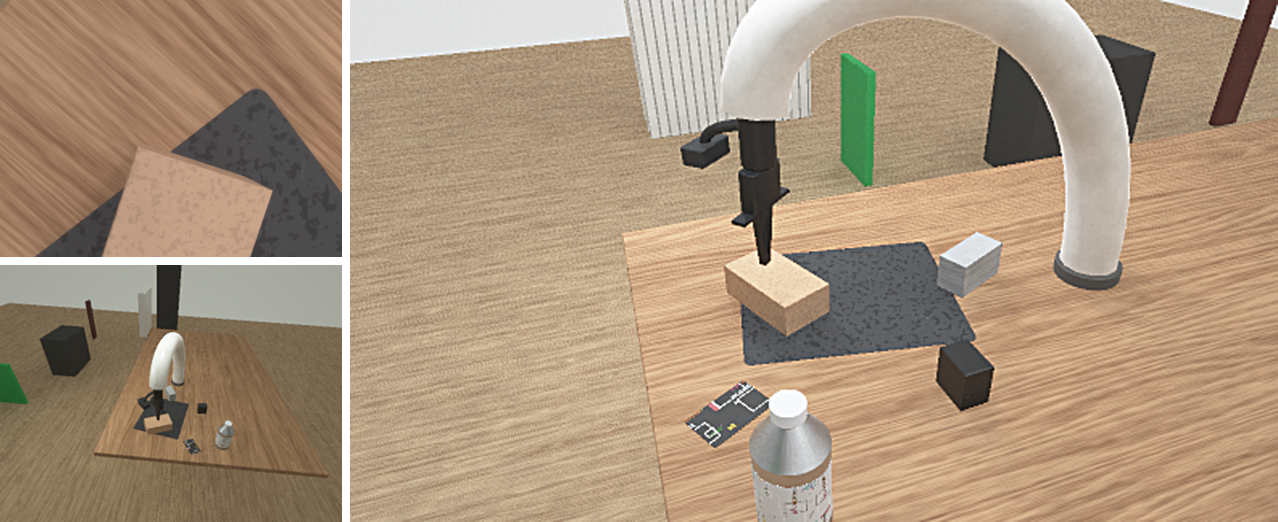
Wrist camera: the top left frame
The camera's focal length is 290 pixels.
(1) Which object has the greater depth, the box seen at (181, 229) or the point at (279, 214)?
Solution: The point at (279, 214)
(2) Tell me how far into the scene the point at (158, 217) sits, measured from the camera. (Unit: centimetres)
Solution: 14.9 centimetres
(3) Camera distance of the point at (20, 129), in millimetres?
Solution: 189 millimetres
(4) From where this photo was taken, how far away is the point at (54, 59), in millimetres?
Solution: 190 millimetres
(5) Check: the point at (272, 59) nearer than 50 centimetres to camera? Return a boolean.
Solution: True
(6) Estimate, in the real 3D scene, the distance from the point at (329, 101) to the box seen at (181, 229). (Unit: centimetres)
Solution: 13.5 centimetres
